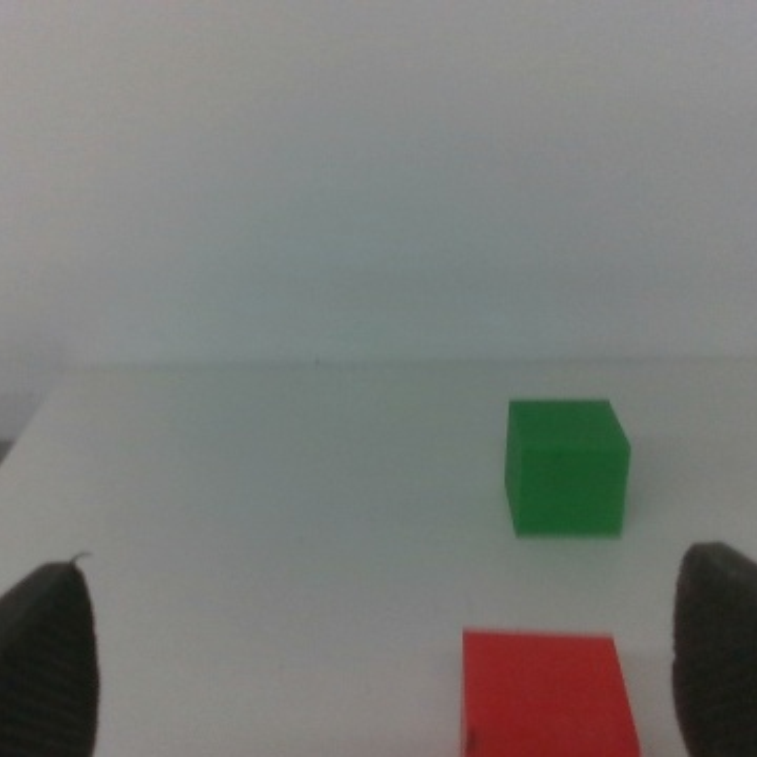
How far away is the red cube from the hand's fingertips? (in meters) Answer: ~0.194 metres
